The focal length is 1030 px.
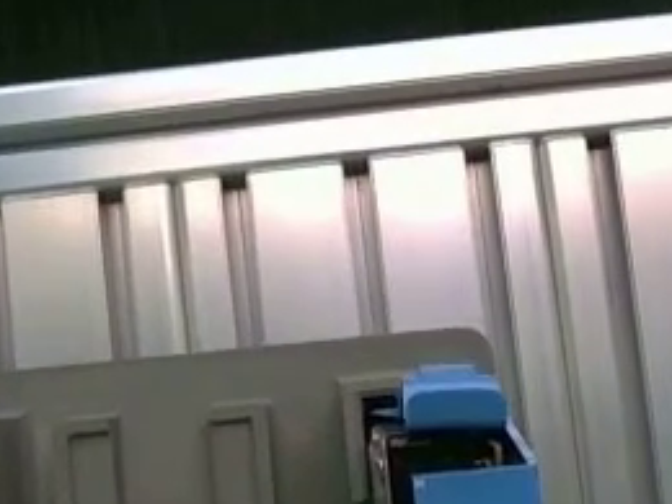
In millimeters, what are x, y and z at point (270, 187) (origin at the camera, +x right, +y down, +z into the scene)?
(-21, -20, 334)

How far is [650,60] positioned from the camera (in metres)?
0.34

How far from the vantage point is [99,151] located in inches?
13.30

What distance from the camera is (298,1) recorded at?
1194mm

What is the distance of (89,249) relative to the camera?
1.091 feet

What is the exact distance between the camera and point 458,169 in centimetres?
33.3

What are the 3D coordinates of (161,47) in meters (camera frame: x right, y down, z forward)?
(-0.195, -0.229, 1.187)

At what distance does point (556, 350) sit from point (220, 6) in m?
0.95

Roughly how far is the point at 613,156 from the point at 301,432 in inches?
5.34

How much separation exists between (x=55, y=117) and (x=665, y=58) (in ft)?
0.66

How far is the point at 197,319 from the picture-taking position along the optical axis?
1.076 feet

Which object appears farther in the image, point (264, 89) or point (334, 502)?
point (264, 89)

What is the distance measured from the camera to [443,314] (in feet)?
1.07

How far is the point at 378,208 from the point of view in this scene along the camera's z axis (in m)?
0.33

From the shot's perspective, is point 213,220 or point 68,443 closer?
point 68,443

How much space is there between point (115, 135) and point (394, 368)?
12.0 centimetres

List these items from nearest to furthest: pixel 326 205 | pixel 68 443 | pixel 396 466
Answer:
1. pixel 396 466
2. pixel 68 443
3. pixel 326 205

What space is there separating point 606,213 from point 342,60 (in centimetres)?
9.9

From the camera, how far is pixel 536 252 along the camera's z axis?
32.8cm

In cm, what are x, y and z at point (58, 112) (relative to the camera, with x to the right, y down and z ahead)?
(-8.9, -4.4, 33.9)

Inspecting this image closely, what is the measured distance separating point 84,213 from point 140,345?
46 mm

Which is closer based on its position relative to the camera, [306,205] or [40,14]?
[306,205]

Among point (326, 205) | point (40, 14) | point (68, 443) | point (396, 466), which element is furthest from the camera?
point (40, 14)
